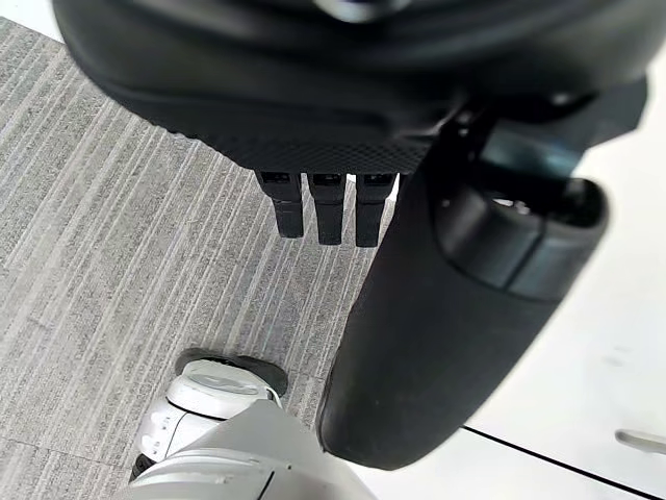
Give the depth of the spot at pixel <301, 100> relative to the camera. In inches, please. About 1.9 inches.
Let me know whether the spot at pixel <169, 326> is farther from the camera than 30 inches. No.
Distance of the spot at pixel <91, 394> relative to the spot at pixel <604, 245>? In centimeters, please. About 72.5 centimeters.
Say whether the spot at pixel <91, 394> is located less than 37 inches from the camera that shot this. Yes.
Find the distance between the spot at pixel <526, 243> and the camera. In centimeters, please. About 4.4 centimeters.
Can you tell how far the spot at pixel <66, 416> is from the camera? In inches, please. About 19.0 inches.
